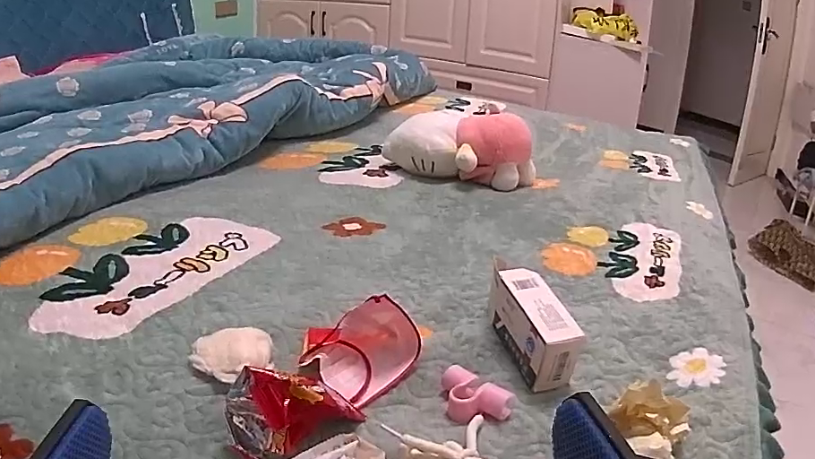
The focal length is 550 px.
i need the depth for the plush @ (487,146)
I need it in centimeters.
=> 90.9 cm
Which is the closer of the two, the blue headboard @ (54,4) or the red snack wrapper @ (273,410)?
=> The red snack wrapper
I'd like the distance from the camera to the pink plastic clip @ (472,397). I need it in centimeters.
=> 44.3 cm
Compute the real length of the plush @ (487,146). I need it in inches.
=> 9.9 in
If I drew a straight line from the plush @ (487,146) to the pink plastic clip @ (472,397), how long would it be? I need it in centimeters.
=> 58.0 cm
